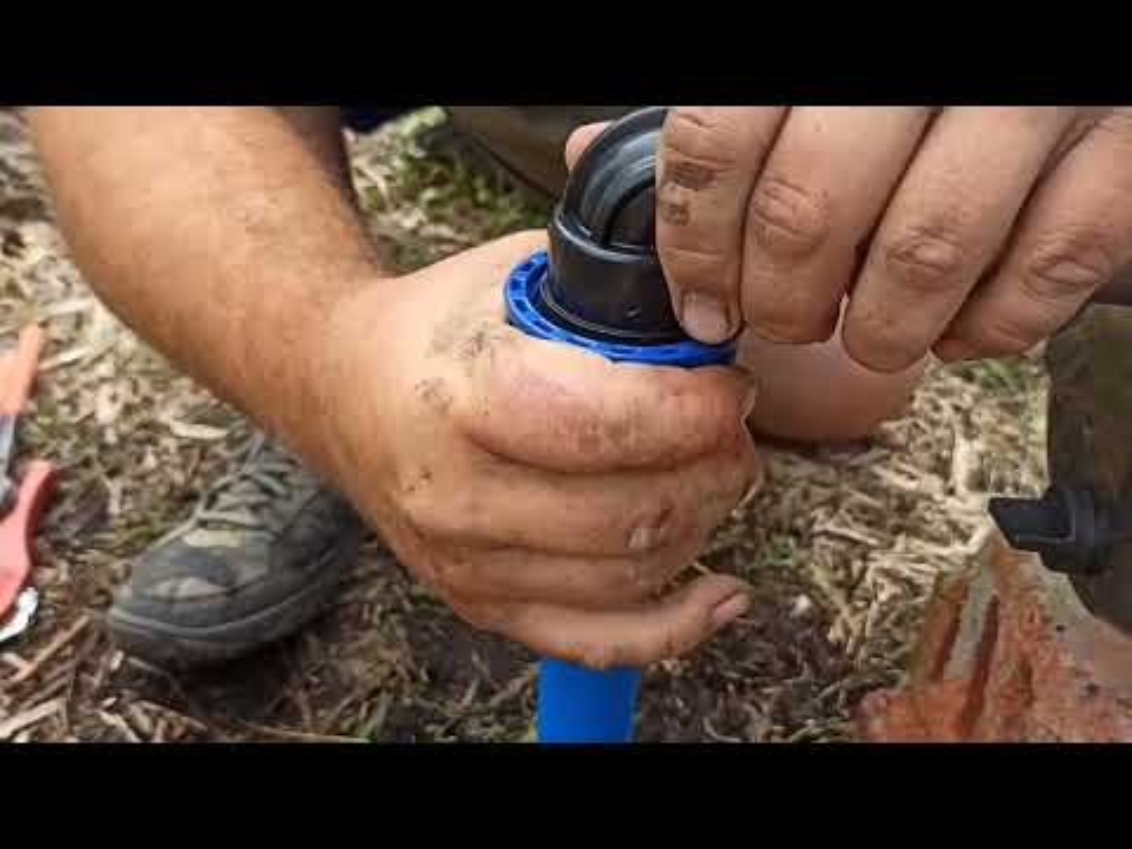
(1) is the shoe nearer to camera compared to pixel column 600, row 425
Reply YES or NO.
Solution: NO
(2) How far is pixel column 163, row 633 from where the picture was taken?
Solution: 38.9 inches
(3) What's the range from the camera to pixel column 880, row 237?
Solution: 24.0 inches
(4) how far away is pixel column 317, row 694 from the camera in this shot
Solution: 39.8 inches
